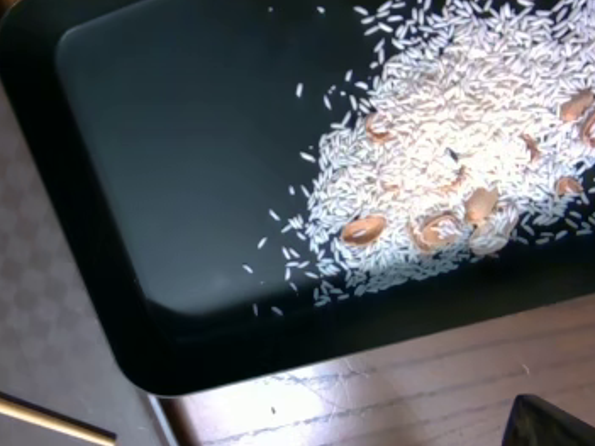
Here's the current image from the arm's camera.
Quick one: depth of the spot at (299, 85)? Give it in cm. Close to 25.9 centimetres.
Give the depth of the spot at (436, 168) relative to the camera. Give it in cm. It's about 26.9 centimetres away.
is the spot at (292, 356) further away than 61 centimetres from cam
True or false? False
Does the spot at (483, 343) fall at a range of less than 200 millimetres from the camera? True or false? False
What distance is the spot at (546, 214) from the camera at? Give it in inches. Depth: 10.9 inches.
